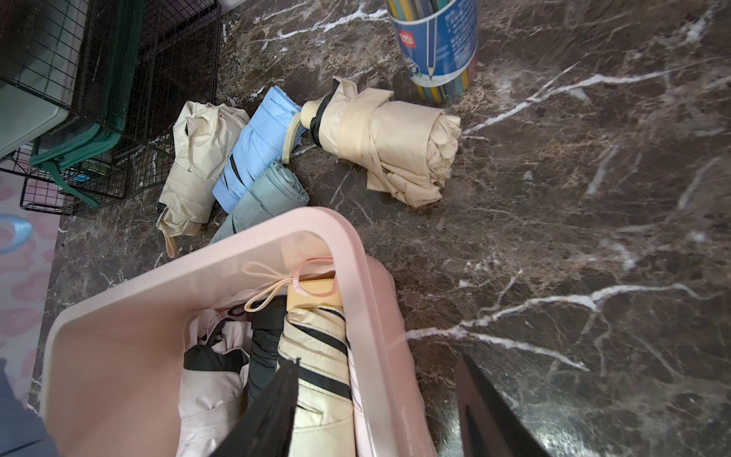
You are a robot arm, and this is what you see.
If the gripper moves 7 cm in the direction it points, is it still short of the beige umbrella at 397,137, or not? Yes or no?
yes

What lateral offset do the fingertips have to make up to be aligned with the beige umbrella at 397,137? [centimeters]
right by 2.3

